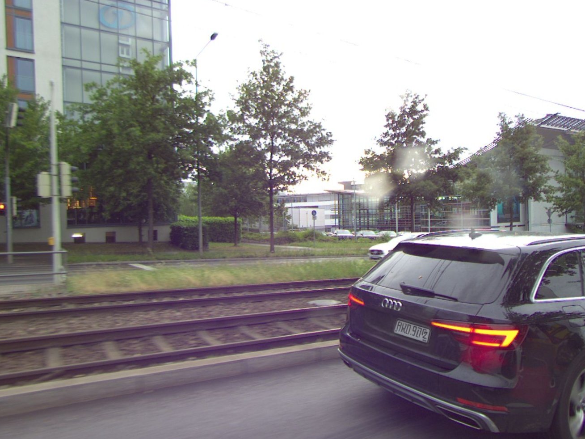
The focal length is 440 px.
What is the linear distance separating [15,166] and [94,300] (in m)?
19.1

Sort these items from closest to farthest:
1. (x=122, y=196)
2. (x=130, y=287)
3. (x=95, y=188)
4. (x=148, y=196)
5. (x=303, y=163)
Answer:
(x=130, y=287), (x=148, y=196), (x=95, y=188), (x=303, y=163), (x=122, y=196)

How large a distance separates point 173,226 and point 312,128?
533 inches

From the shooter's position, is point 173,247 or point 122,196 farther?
point 122,196

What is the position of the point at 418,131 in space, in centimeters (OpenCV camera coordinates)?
(894, -599, 3115)

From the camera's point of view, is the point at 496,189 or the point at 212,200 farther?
the point at 496,189

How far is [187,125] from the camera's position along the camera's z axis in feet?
74.0

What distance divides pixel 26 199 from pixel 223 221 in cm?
1813

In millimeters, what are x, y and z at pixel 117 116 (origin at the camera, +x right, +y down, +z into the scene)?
(-8292, -4717, 20810)

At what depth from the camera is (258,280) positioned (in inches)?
442

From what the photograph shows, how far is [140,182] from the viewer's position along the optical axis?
2855 cm

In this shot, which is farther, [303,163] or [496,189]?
[496,189]

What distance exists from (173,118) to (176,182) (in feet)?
13.9

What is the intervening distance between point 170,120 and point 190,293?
15.3 meters

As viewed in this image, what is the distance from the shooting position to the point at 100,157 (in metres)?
20.7

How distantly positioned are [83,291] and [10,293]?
1.82 m

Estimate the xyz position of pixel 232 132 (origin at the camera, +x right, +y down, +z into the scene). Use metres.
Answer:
(-3.70, -5.15, 27.01)

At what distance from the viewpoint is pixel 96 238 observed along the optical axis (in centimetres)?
3205

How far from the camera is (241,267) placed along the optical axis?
12.7 m

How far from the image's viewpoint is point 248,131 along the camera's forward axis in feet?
82.2

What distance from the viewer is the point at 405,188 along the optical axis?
31368mm

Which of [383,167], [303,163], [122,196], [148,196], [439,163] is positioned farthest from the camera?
[383,167]

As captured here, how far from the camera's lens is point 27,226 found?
29625 mm
